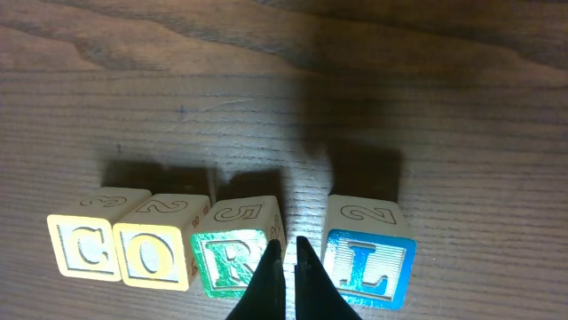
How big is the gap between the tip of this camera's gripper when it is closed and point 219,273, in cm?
3.0

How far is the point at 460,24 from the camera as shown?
103 millimetres

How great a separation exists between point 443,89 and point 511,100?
0.083 ft

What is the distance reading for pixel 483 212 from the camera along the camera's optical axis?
12.0cm

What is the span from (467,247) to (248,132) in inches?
4.26

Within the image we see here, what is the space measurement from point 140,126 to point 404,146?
0.383 ft

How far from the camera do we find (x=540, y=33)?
101mm

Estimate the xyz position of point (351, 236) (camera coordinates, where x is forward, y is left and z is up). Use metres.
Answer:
(0.099, -0.024, -0.026)

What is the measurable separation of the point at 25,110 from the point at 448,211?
0.665 ft

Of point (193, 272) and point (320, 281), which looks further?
point (193, 272)

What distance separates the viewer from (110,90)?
0.130 meters

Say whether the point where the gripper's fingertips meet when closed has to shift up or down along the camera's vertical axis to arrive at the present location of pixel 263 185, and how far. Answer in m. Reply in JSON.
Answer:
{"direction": "up", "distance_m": 0.023}

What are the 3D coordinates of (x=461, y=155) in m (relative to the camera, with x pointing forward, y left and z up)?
(0.115, -0.073, 0.002)

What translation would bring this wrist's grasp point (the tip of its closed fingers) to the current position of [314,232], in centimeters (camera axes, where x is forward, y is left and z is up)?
(3.9, -1.6, 0.1)

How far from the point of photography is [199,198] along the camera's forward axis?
5.19 inches

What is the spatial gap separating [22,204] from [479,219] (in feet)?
0.747

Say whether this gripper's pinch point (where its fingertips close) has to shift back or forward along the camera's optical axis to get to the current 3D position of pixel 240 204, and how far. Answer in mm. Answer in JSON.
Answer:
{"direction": "forward", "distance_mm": 31}

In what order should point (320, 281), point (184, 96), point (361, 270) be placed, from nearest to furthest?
point (320, 281), point (361, 270), point (184, 96)

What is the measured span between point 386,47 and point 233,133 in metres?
0.071

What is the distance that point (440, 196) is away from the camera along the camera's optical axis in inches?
4.77

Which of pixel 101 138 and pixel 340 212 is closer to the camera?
pixel 340 212

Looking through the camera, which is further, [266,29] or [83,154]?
[83,154]

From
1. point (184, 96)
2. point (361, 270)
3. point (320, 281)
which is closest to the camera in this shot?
point (320, 281)

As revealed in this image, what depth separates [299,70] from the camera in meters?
0.116

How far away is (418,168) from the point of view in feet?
0.392

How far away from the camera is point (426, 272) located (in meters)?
0.131

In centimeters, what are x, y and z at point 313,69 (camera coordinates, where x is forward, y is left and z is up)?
(11.5, -1.3, 3.6)
